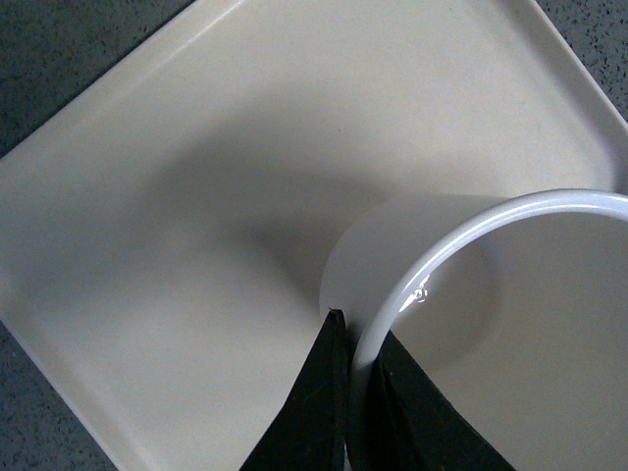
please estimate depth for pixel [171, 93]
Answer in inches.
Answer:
7.6 in
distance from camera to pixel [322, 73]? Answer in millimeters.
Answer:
194 mm
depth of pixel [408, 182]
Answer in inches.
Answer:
7.6 in
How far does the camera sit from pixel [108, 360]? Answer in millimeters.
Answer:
192 mm
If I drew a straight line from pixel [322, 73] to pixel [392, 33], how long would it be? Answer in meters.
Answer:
0.040 m
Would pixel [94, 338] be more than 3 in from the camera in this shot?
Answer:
yes
